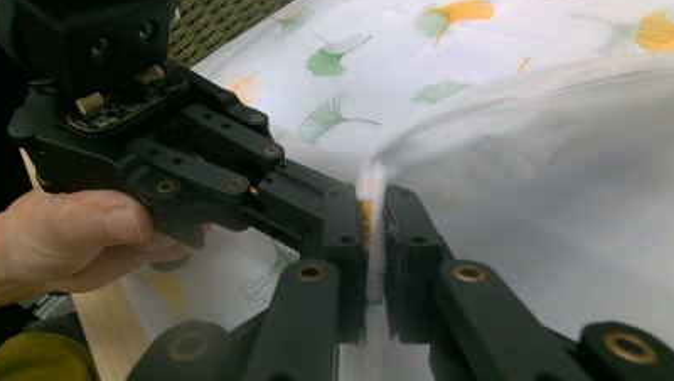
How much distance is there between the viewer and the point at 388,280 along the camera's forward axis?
89mm

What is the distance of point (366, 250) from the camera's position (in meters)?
0.087

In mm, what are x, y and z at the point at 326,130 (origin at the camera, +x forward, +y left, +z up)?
(265, 8, 43)

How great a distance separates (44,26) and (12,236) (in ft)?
0.329

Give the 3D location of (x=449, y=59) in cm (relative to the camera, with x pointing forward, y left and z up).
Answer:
(26.9, -8.2, 9.6)

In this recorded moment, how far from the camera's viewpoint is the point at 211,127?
14.4 cm

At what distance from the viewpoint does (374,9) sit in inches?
13.73

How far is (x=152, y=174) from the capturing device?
0.125m

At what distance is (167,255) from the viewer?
0.629 feet

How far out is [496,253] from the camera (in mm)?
172

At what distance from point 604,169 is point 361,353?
162 mm

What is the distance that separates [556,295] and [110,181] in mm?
180

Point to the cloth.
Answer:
[568,157]

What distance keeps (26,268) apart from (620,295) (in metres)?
0.254

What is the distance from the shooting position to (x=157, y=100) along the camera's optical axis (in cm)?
14.2

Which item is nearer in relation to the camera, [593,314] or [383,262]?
[383,262]

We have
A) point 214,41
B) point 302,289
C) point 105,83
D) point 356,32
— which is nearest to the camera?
point 302,289

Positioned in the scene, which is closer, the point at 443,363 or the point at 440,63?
the point at 443,363
